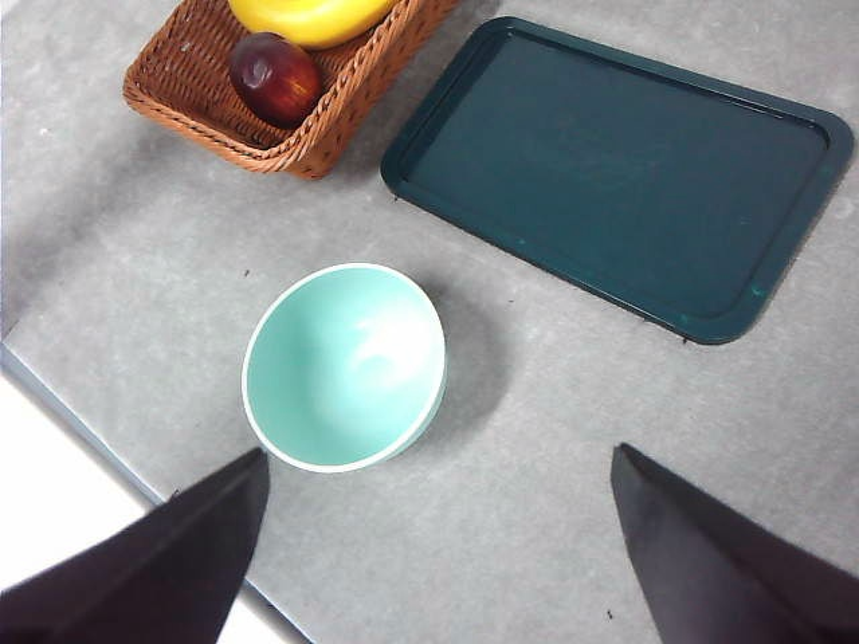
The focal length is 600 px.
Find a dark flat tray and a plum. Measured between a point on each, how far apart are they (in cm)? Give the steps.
Dark flat tray: at (618, 176), depth: about 38.6 cm
Plum: at (275, 75), depth: about 42.7 cm
Difference across the image: about 24.2 cm
Depth difference = 42.7 - 38.6 = 4.1 cm
Distance = sqrt(difference across the image^2 + depth difference^2) = sqrt(24.2^2 + 4.1^2) = 24.5 cm
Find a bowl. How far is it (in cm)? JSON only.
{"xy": [345, 366], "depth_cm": 38.7}
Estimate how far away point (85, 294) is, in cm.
47.9
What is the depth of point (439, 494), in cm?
34.8
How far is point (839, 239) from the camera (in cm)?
33.9
